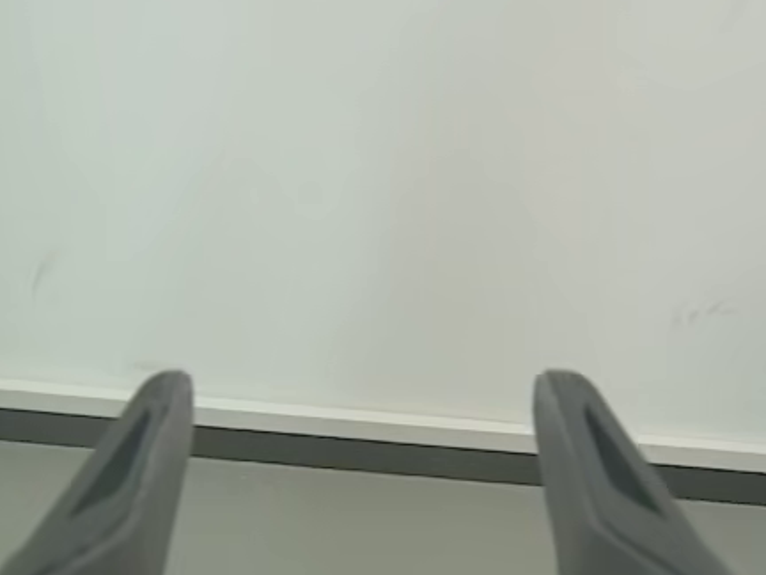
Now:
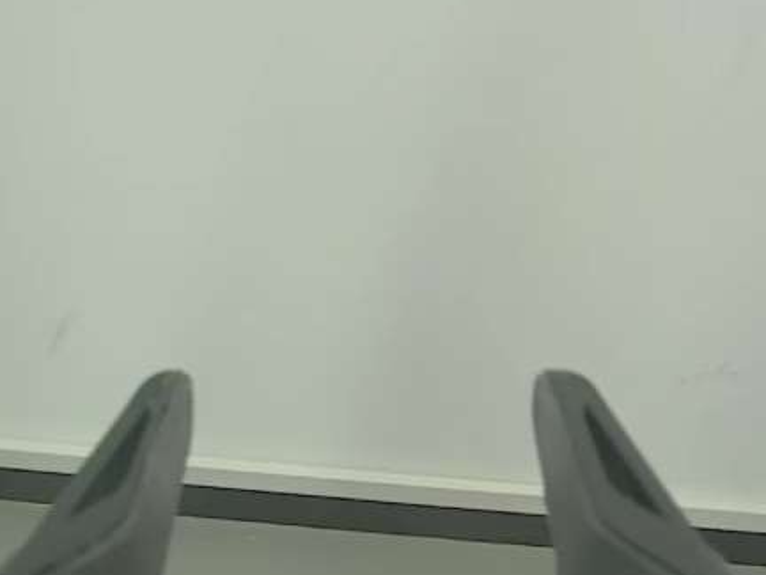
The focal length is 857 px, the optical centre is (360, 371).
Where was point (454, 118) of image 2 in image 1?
[451, 43]
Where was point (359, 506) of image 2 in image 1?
[349, 445]
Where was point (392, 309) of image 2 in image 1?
[385, 244]
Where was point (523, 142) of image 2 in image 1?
[521, 70]
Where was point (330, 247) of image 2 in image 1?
[321, 179]
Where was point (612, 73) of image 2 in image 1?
out of view
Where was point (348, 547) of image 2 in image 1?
[338, 486]
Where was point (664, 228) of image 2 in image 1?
[663, 161]
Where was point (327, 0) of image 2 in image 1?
out of view
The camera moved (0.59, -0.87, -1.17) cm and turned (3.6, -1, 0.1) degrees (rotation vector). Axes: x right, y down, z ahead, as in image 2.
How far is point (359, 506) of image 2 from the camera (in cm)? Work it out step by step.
Same point in image 1: (349, 445)
Lens distortion: small
Without the rotation = (349, 445) rotated by (-3.6, 1, -0.1) degrees = (364, 500)
Shift in y = 500 - 506 = -6 px, too small to triangulate
Estimated depth ≈ 83.7 cm
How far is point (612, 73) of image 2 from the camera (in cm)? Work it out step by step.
Same point in image 1: out of view, so can't triangulate
Estimated depth ≈ 63.5 cm
